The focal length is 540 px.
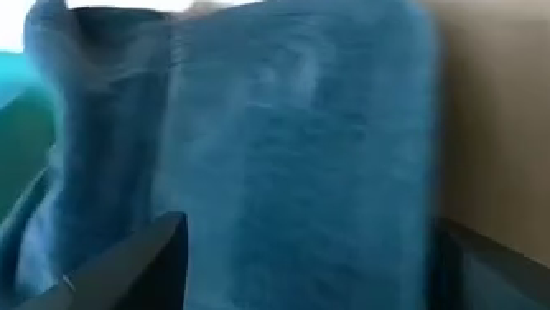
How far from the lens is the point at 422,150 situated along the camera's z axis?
4.24 inches

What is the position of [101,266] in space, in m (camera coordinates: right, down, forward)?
(-0.026, 0.016, 0.078)

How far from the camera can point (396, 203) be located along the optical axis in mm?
110

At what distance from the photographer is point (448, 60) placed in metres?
0.134

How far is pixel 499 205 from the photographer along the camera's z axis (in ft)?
0.421

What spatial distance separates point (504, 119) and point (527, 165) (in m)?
0.012

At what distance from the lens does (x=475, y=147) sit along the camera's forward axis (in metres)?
0.131

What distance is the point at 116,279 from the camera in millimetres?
73

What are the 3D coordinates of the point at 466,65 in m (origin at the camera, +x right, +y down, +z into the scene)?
(0.047, -0.022, 0.131)

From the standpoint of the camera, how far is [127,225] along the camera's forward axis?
152mm

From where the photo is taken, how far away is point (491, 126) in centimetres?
12.8

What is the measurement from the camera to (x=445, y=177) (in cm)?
13.8

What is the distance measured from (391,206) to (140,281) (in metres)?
0.057

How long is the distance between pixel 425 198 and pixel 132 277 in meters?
0.061

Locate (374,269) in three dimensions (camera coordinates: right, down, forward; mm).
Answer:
(21, 24, 112)

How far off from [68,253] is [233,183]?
0.175ft

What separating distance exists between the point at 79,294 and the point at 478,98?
0.101 m

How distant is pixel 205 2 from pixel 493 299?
0.523ft
